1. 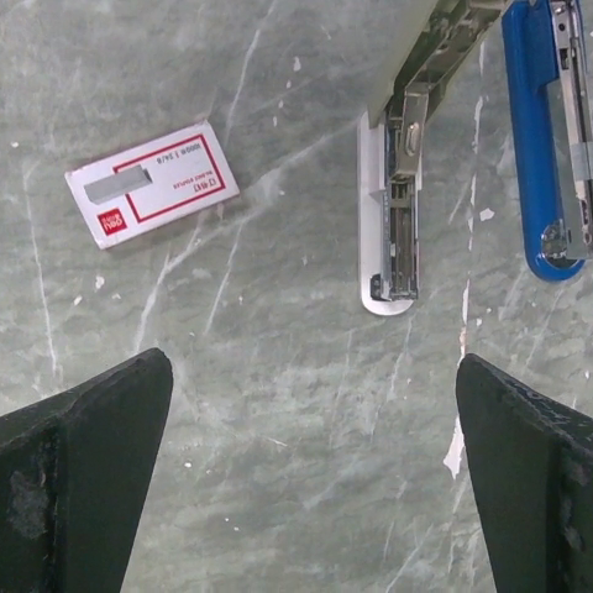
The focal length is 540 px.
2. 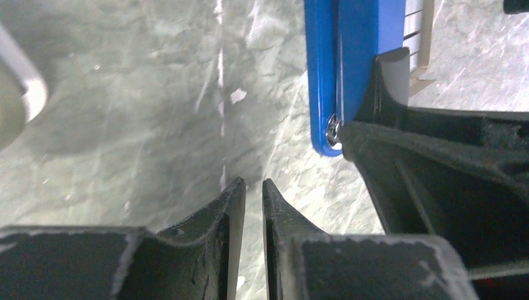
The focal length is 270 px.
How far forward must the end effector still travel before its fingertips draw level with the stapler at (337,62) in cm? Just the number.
4.7
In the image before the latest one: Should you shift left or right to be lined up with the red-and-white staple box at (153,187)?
left
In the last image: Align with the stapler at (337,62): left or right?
right
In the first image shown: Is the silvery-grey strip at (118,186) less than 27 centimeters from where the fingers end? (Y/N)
Y
